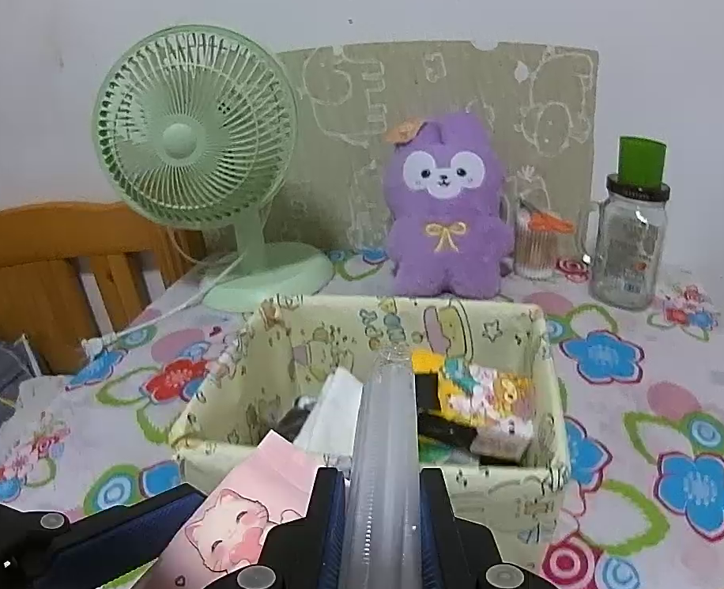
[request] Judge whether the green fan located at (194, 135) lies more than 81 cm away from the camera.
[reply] nope
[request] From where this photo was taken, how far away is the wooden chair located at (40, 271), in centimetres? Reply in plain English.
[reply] The wooden chair located at (40, 271) lies at roughly 80.5 cm from the camera.
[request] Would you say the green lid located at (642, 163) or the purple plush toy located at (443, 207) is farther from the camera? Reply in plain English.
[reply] For the green lid located at (642, 163) versus the purple plush toy located at (443, 207), the deeper object is the purple plush toy.
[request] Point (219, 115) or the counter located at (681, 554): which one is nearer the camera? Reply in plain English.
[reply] Comparing point (219, 115) with the counter located at (681, 554), the nearer to the camera is the counter located at (681, 554).
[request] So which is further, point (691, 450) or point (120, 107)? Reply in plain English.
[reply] In terms of distance to the camera, between point (691, 450) and point (120, 107) the larger belongs to point (120, 107).
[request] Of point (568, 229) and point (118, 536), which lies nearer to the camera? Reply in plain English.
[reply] In the depth comparison of point (568, 229) and point (118, 536), the closer one is point (118, 536).
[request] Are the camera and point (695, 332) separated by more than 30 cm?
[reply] yep
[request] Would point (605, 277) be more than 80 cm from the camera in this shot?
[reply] nope
